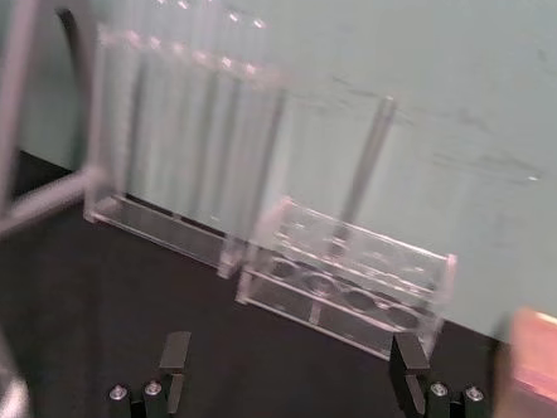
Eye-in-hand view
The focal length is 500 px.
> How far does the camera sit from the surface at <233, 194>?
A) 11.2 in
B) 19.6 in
B) 19.6 in
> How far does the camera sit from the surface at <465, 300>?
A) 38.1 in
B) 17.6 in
B) 17.6 in
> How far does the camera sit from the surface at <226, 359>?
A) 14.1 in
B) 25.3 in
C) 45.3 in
A) 14.1 in
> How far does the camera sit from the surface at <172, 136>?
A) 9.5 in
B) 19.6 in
B) 19.6 in
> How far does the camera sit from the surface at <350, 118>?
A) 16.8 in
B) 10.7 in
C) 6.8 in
A) 16.8 in
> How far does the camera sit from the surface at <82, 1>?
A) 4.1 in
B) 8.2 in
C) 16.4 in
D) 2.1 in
C) 16.4 in
